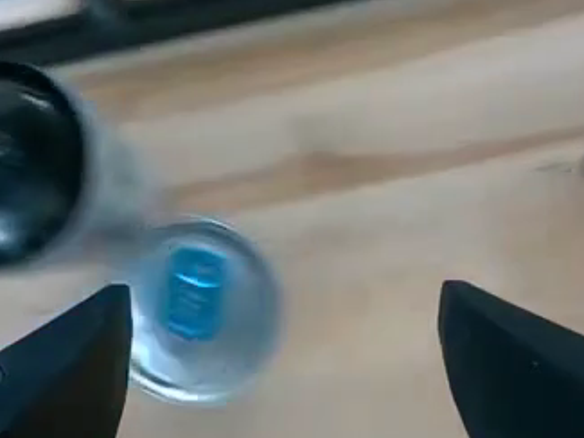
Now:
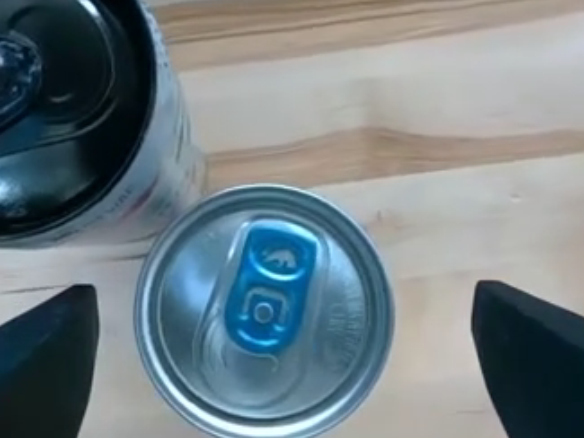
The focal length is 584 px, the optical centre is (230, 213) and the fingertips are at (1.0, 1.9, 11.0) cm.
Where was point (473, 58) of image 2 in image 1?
[392, 88]
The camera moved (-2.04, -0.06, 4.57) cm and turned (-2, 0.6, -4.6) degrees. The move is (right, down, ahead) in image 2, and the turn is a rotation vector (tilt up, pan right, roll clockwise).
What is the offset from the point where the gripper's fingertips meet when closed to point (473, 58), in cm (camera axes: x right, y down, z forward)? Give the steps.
Same point in image 1: (392, 88)
Lens distortion: small
With the camera's turn undone = (392, 88) rotated by (2, -0.6, 4.6) degrees = (397, 80)
Shift in x = 397 - 473 = -76 px
Pixels from centre = 397 - 230 = 167 px
Depth = (focal length * move right - pixels from centre * move ahead) / shift = (584 * (-2.04) - 167 * 4.57) / (-76) = (-1191.36 - 763.19) / (-76) = -1954.55 / (-76) = 25.7 cm
Right of the camera = (x - centre x) * depth / focal length = (473 - 230) * 25.7 / 584 = 10.7 cm
Down from the camera = (y - centre y) * depth / focal length = (58 - 213) * 25.7 / 584 = -6.8 cm
From the fingertips = (right, down, depth) - fingertips = (10.7, -6.8, 25.7) - (1.0, 1.9, 11.0) = (9.7, -8.7, 14.7) cm
Would the fingertips close on that exact spot? no
